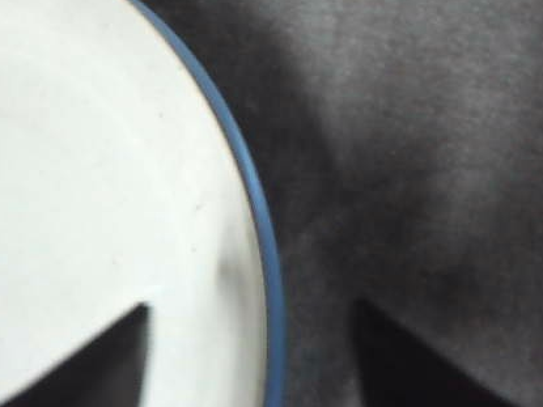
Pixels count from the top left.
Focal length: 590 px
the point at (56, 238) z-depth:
16 centimeters
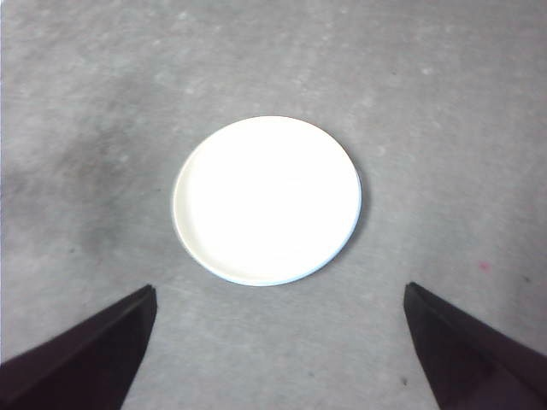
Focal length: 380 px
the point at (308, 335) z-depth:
37 centimeters
